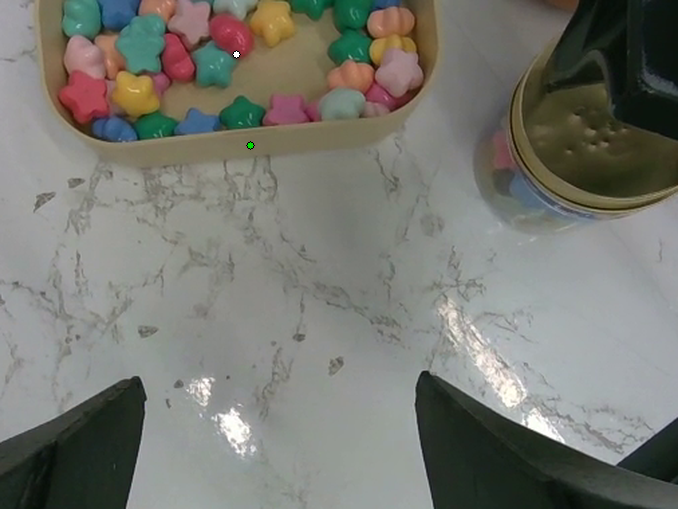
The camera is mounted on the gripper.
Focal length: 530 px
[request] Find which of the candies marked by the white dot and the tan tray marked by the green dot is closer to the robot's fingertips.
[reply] The tan tray is the nearer one.
